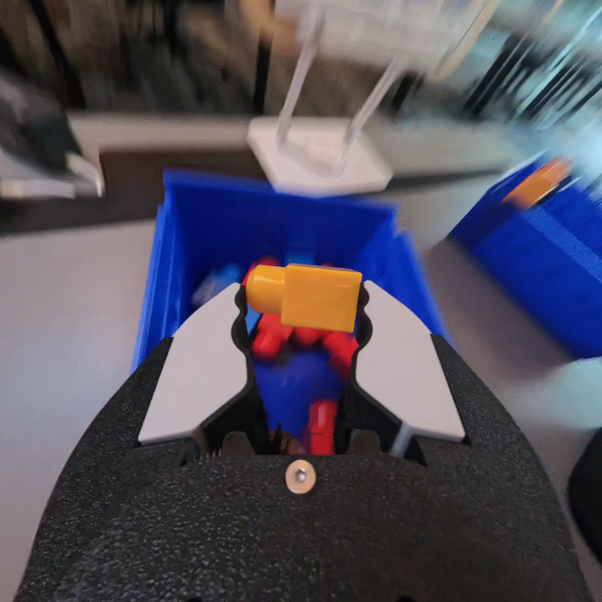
- nearest pick (the point at (13, 509), the point at (218, 355)): the point at (218, 355)
- further back: the point at (387, 399) or the blue bin seen at (228, 224): the blue bin seen at (228, 224)
- the blue bin seen at (228, 224) to the single yellow block seen at (312, 296) straight line: 15.0 centimeters
- sensor-to-single yellow block seen at (312, 296) distance: 12.8 centimeters
- the point at (426, 166) depth (from camera): 53.0 centimeters
